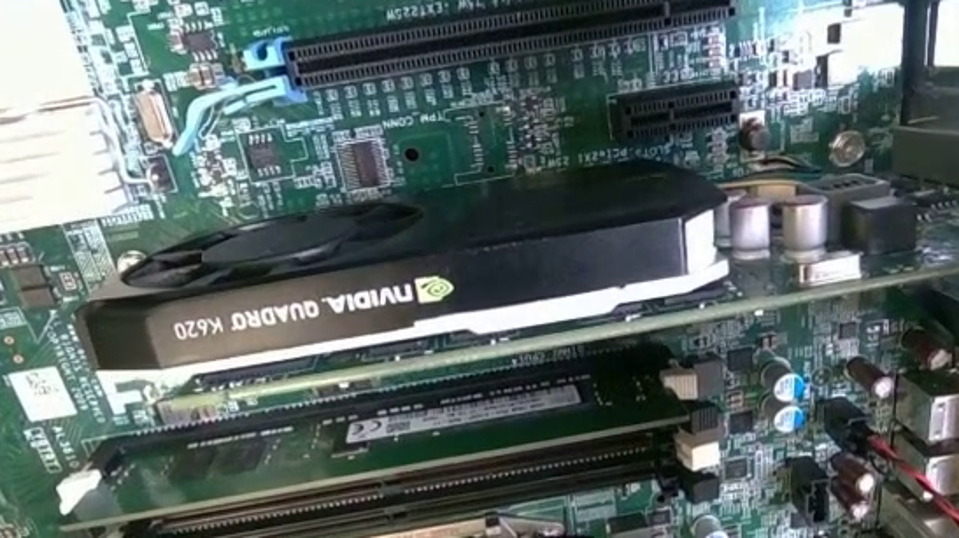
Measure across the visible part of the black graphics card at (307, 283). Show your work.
Physical span ≈ 8.4 cm
Opposite edges: (83, 318), (712, 222)
Span in pixels = √((712 - 83)² + (318 - 222)²) = 636 px
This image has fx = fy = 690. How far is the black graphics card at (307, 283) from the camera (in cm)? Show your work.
Distance = focal length × physical span / span in pixels = 690 × 8.4 / 636 = 9.1 cm
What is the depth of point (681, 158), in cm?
15.4
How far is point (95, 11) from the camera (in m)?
0.133
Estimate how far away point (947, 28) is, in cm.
14.2
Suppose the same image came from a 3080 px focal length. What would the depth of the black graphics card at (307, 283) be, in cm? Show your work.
Distance = focal length × physical span / span in pixels = 3080 × 8.4 / 636 = 40.7 cm
